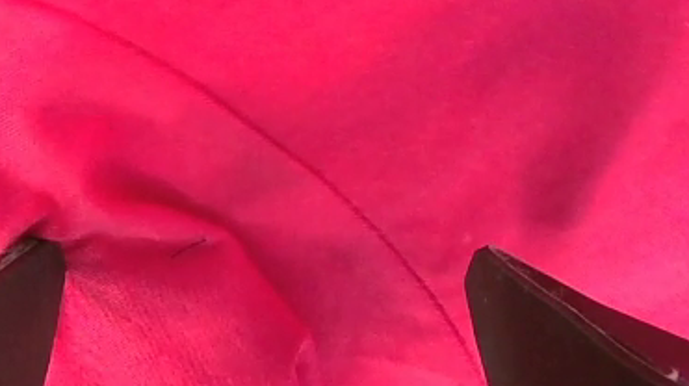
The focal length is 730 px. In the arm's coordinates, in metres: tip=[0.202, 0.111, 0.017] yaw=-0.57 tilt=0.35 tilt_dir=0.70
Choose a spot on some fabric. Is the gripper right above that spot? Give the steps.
Fabric: at (277, 12)
Going straight down, the gripper lands at: (254, 246)
Gap right in the image: about 0.006 m
Gap up in the image: about 0.050 m
Image right, in the arm's axes = (cos(yaw), sin(yaw)) = (cos(-0.57), sin(-0.57)) = (0.842, -0.540)
Image up, in the arm's axes = (-sin(yaw), cos(yaw)) = (0.540, 0.842)
Move = gap right * image right + gap up * image up = 0.006 * (0.842, -0.540) + 0.050 * (0.540, 0.842) = (0.032, 0.039) m
New position = tip + move = (0.202, 0.111) + (0.032, 0.039) = (0.234, 0.150) m
Length of the move = sqrt(0.032^2 + 0.039^2) = 0.050 m
Lined up (within 0.02 m)? 0.050 >= 0.02, so no
